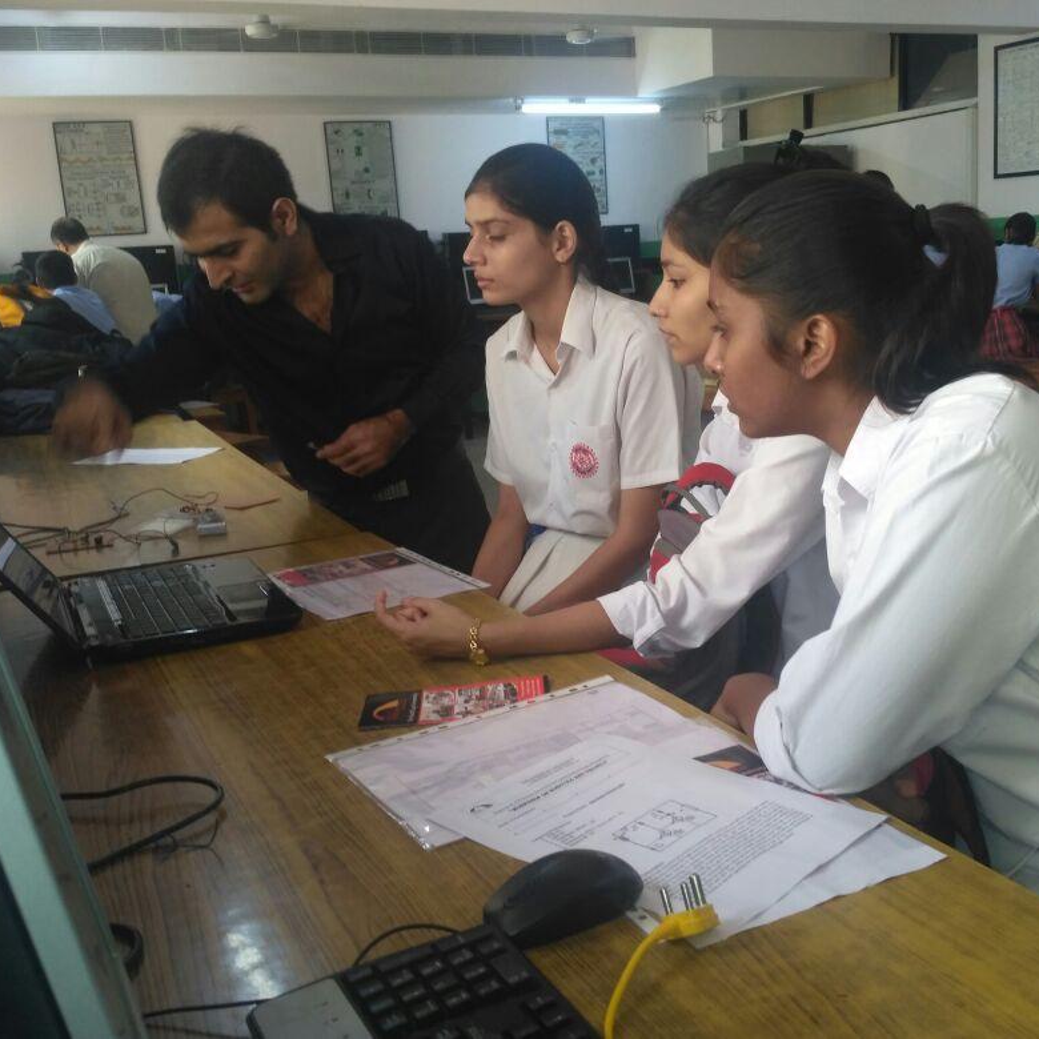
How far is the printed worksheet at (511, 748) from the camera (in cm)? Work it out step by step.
Endpoints: (328, 760), (725, 738)
Real size: about 38.5 cm
Size in pixels = sqrt((725 - 328)^2 + (760 - 738)^2) = 398 px
Focal length: about 1210 px
Depth = focal length * real size / size in pixels = 1210 * 38.5 / 398 = 117.0 cm
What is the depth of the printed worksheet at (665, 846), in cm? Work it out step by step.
Endpoints: (439, 818), (882, 820)
Real size: about 36.4 cm
Size in pixels = sqrt((882 - 439)^2 + (820 - 818)^2) = 443 px
Depth = focal length * real size / size in pixels = 1210 * 36.4 / 443 = 99.4 cm
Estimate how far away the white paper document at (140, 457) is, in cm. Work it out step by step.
Endpoints: (76, 464), (220, 448)
Real size: about 36.3 cm
Size in pixels = sqrt((220 - 76)^2 + (464 - 448)^2) = 145 px
Depth = focal length * real size / size in pixels = 1210 * 36.3 / 145 = 302.9 cm
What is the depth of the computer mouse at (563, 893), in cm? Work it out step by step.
Endpoints: (486, 924), (633, 867)
Real size: about 11.0 cm
Size in pixels = sqrt((633 - 486)^2 + (924 - 867)^2) = 158 px
Depth = focal length * real size / size in pixels = 1210 * 11.0 / 158 = 84.2 cm
